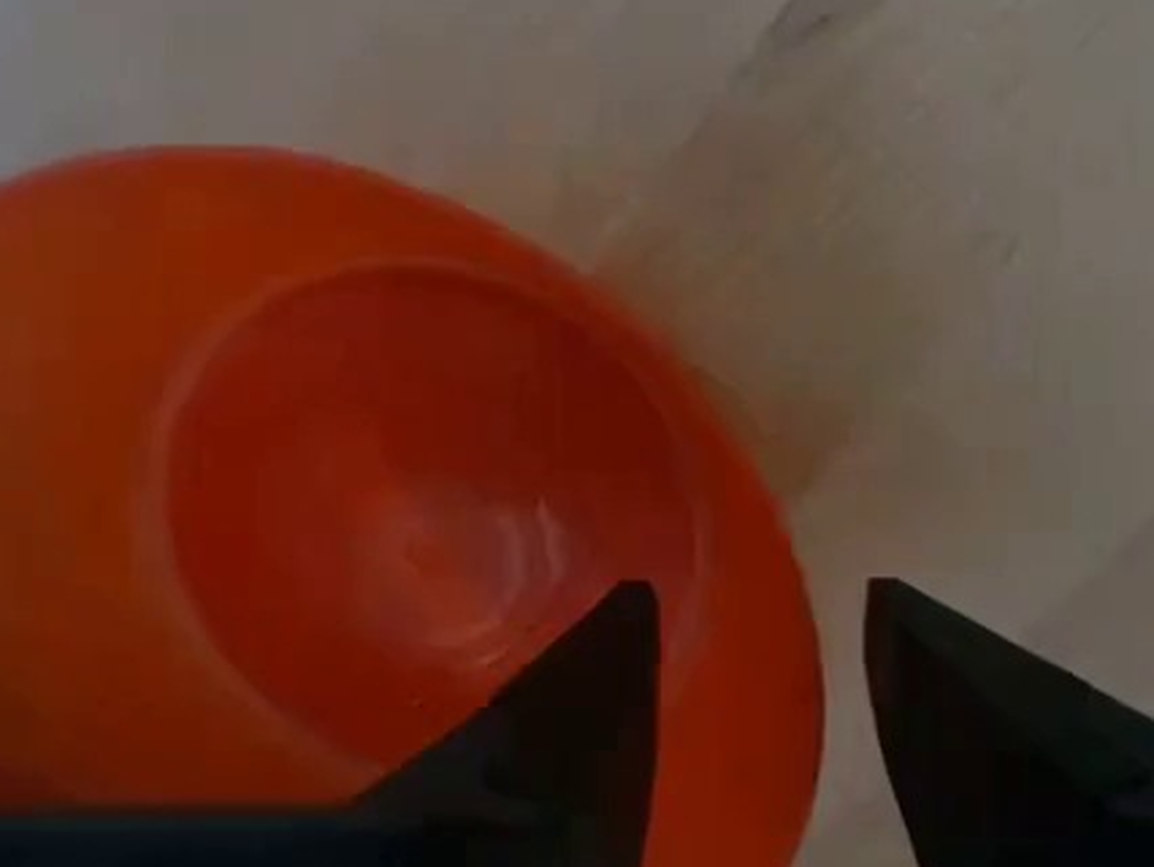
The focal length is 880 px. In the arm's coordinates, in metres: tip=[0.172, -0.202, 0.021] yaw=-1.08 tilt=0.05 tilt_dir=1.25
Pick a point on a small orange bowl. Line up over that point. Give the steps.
Small orange bowl: at (264, 445)
Going straight down, the gripper lands at: (762, 543)
Offset right in the picture ≈ -0.076 m
Offset up in the picture ≈ 0.015 m
Picture right, in the arm's axes = (cos(yaw), sin(yaw)) = (cos(-1.08), sin(-1.08)) = (0.471, -0.882)
Picture up, in the arm's axes = (-sin(yaw), cos(yaw)) = (0.882, 0.471)
Move = offset right × picture right + offset up × picture up = -0.076 × (0.471, -0.882) + 0.015 × (0.882, 0.471) = (-0.023, 0.074) m
Target = tip + move = (0.172, -0.202) + (-0.023, 0.074) = (0.149, -0.128) m
Length of the move = √((-0.023)² + 0.074²) = 0.077 m
Lined up before moving (within 0.02 m)? 0.077 ≥ 0.02, so no
